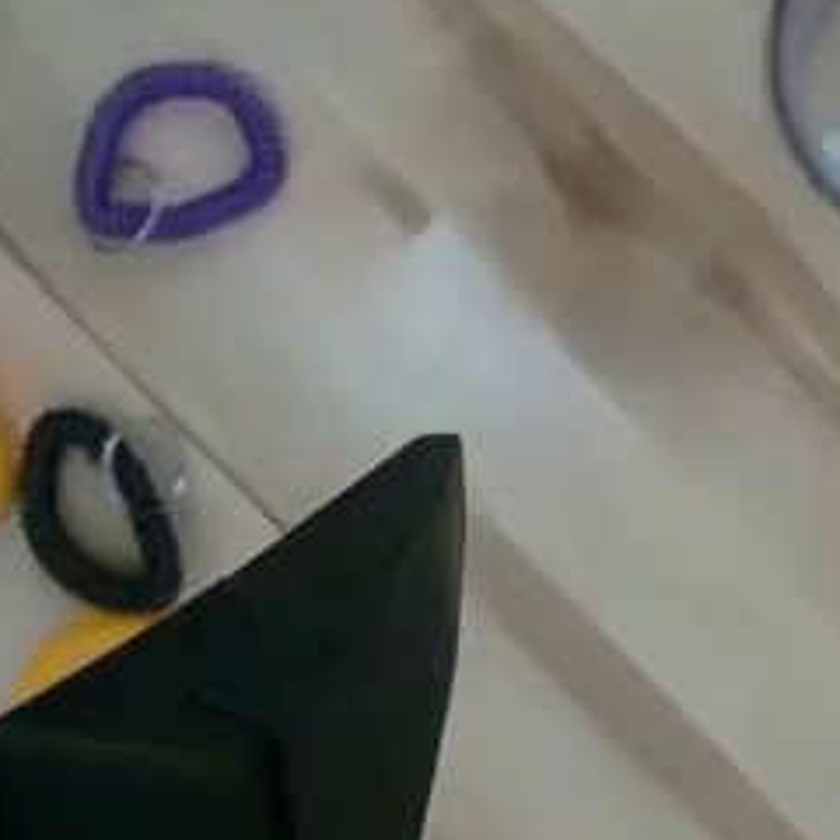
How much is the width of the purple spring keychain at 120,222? Roughly 51 mm.
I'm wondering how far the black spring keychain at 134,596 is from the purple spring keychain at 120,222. About 97 mm apart.
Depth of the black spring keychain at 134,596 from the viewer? About 293 mm from the camera.
